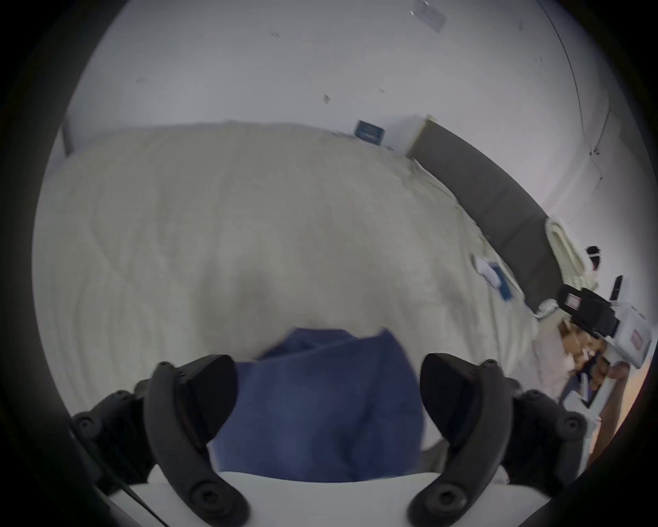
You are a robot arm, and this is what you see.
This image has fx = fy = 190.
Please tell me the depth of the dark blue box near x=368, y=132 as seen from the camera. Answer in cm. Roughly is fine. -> 96 cm.
